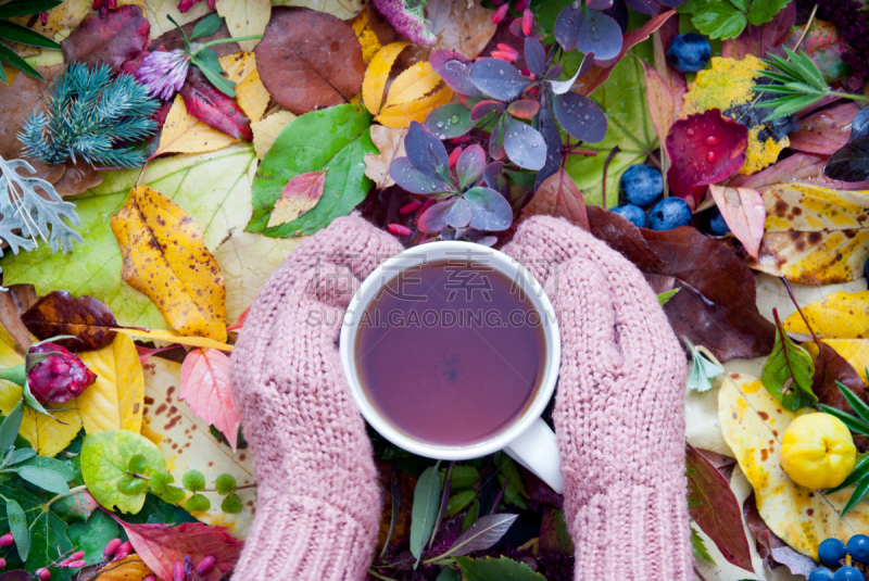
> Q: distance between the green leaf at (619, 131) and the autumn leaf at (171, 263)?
210 mm
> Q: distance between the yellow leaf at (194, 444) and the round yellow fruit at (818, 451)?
269 mm
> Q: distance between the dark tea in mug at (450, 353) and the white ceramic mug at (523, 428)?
46 mm
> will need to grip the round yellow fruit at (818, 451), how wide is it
31 mm
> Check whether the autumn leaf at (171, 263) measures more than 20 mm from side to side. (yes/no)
yes
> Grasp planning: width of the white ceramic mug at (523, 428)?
84 mm
